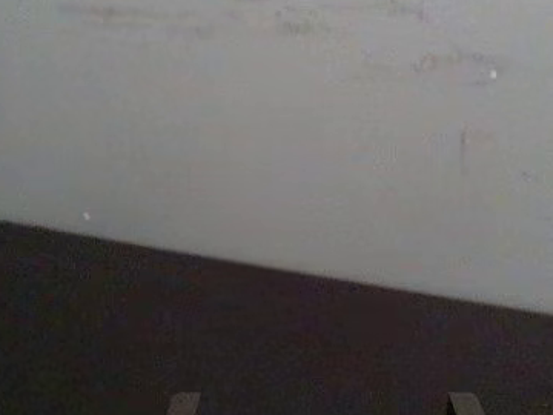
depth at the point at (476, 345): 14 inches.
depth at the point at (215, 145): 16 inches.
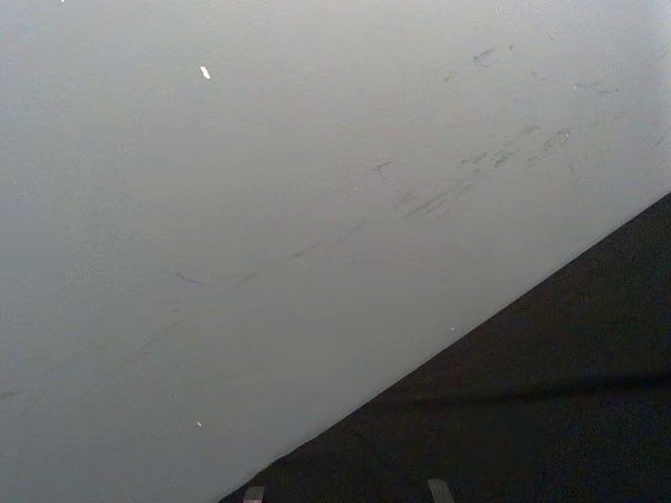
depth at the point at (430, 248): 16 inches.
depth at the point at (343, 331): 15 inches.
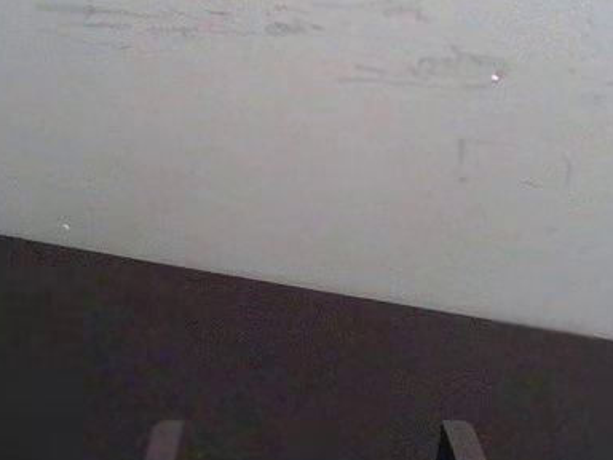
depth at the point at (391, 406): 13 inches.
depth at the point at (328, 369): 14 inches.
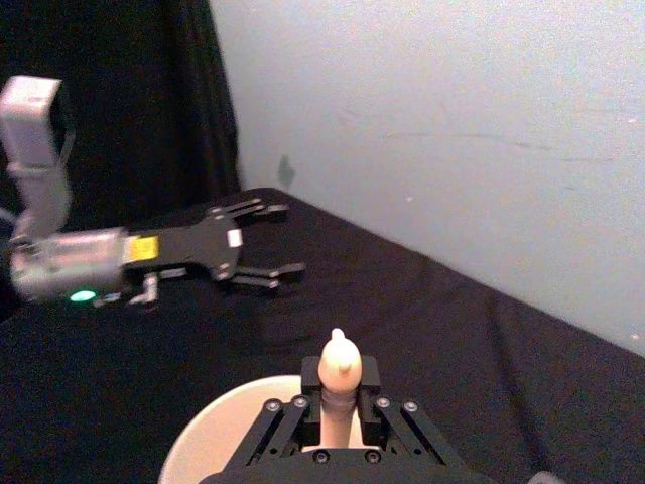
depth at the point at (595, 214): 14 inches.
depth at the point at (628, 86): 12 inches.
